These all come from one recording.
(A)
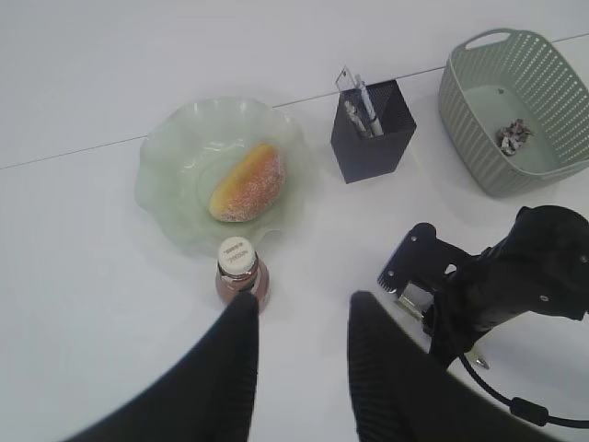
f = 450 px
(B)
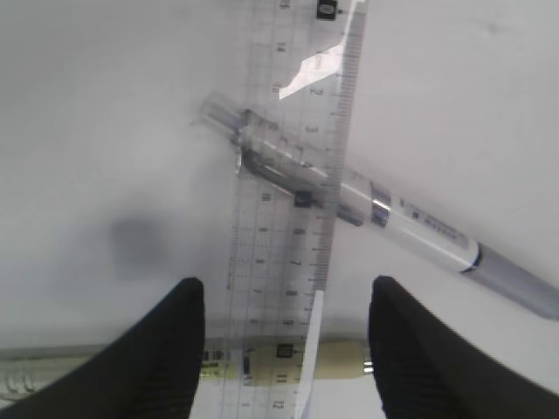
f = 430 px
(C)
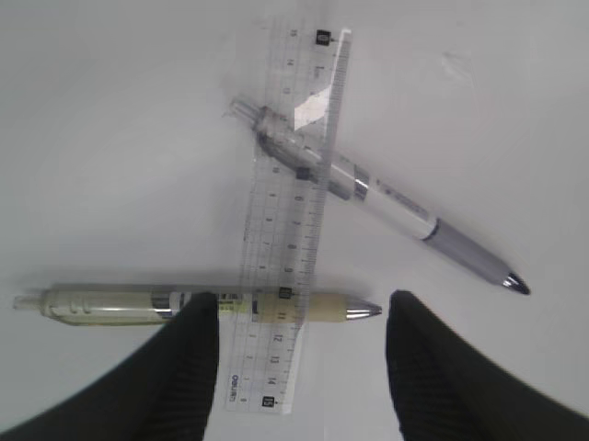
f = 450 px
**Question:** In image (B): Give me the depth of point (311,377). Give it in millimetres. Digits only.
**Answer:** 143

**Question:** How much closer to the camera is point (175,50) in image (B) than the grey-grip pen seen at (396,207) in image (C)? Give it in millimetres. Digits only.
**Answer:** 64

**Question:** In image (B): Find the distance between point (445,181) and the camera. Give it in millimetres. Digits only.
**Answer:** 134

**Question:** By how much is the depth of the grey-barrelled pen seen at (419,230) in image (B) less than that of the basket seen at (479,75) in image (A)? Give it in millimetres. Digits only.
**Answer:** 537

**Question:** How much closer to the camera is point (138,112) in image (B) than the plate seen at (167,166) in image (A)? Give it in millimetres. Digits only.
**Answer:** 462

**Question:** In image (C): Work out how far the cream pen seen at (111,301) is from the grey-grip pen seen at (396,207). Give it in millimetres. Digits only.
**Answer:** 119

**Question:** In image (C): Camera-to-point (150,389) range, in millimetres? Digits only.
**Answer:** 75

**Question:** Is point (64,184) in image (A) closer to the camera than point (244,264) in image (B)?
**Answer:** No.

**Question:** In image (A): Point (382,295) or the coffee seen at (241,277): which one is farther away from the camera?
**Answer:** point (382,295)

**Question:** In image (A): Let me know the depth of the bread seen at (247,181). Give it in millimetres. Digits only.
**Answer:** 540

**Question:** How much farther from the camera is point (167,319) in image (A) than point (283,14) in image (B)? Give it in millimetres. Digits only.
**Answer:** 414

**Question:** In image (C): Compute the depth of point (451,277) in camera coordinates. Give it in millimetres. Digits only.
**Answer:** 198

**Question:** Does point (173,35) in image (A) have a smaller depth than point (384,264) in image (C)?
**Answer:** No.

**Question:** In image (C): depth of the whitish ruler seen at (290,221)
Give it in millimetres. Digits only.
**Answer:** 182

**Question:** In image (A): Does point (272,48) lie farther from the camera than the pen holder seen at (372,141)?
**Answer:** Yes.

